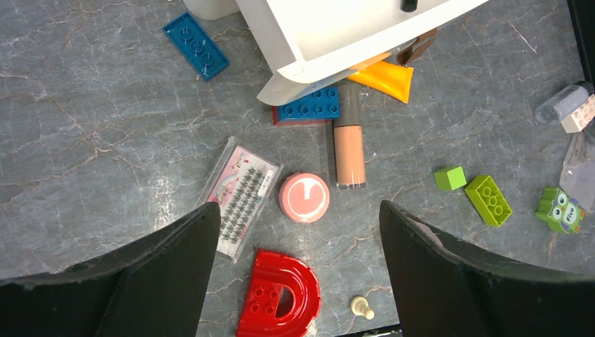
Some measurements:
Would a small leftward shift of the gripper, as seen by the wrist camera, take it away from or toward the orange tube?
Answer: away from
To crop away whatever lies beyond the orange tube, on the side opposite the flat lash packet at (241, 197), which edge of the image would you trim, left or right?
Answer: right
